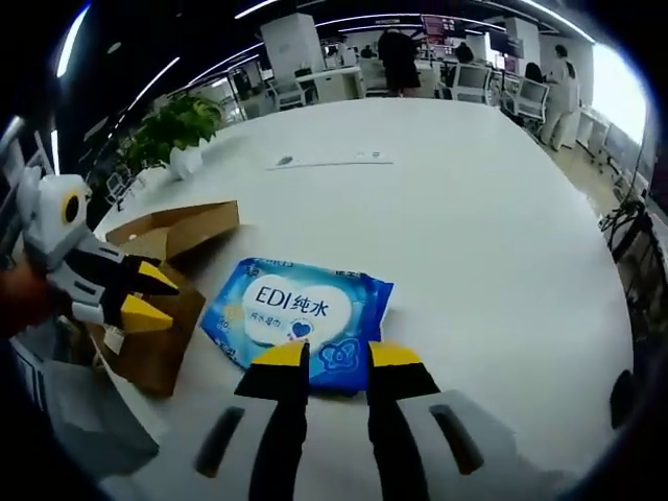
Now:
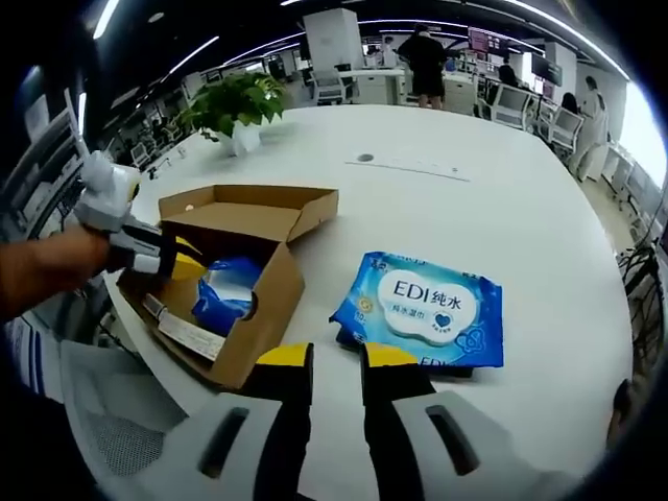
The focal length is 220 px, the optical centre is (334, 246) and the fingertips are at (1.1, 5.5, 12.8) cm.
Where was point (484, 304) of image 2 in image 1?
[366, 307]
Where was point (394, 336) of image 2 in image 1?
[254, 345]
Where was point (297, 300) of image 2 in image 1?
[198, 312]
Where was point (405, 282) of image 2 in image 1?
[269, 287]
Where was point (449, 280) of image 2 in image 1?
[320, 281]
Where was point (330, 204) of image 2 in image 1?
[225, 215]
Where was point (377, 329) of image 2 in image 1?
[240, 337]
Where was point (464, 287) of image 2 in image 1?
[339, 289]
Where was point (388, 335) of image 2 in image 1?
[249, 344]
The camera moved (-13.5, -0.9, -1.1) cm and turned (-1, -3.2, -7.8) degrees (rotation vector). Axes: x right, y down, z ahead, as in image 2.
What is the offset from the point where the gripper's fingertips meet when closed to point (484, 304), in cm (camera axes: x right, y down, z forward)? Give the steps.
In image 1: (366, 307)
Lens distortion: too large to triangulate
Estimated depth ≈ 19.1 cm
Right of the camera ≈ 16.2 cm
Down from the camera ≈ 6.2 cm
Offset = (right, down, depth) - fingertips = (16.2, 6.2, 19.1) - (1.1, 5.5, 12.8) = (15.1, 0.7, 6.3) cm
Is that point where the fingertips would close? no
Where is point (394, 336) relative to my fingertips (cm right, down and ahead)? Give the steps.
In image 1: (254, 345)
Lens distortion: too large to triangulate
Estimated depth ≈ 19.6 cm
Right of the camera ≈ 5.8 cm
Down from the camera ≈ 8.8 cm
Offset = (right, down, depth) - fingertips = (5.8, 8.8, 19.6) - (1.1, 5.5, 12.8) = (4.7, 3.3, 6.8) cm
Is that point where the fingertips would close? no
